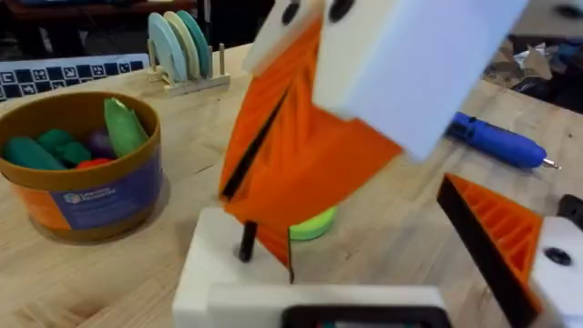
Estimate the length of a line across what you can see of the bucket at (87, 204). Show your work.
Real size ≈ 15.4 cm
Edge pixels: (81, 93), (81, 240)
Apparent size = 240 - 93 = 147 px
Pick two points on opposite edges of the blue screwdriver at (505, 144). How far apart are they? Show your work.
Real size ≈ 4.8 cm
Edge pixels: (499, 160), (511, 131)
Apparent size = sqrt((511 - 499)^2 + (160 - 131)^2) = 31 px
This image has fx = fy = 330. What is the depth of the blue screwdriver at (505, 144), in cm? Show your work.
Depth = focal length * real size / apparent size = 330 * 4.8 / 31 = 51.1 cm
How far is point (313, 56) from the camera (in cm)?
12.4
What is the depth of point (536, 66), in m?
1.33
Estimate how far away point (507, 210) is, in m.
0.11
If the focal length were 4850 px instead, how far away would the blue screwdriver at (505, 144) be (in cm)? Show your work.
Depth = focal length * real size / apparent size = 4850 * 4.8 / 31 = 751.0 cm
